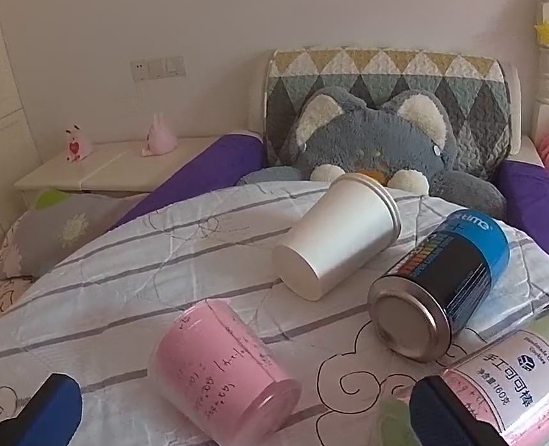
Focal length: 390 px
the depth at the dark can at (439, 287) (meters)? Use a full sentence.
The range from the camera to the dark can at (439, 287) is 0.217 m.
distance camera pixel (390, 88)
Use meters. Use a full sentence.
Pixel (390, 88) sits 0.946 m from the camera.
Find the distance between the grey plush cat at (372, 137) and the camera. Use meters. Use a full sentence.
From the viewpoint of this photo, the grey plush cat at (372, 137) is 0.868 m away.
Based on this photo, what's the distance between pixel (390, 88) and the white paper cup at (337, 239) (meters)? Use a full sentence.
Going straight from pixel (390, 88) to the white paper cup at (337, 239) covers 0.793 m.
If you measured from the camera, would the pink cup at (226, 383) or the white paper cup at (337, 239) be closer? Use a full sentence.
Between the pink cup at (226, 383) and the white paper cup at (337, 239), the one that comes first in depth is the pink cup.
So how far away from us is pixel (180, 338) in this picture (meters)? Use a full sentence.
In camera coordinates, pixel (180, 338) has a depth of 0.198 m.
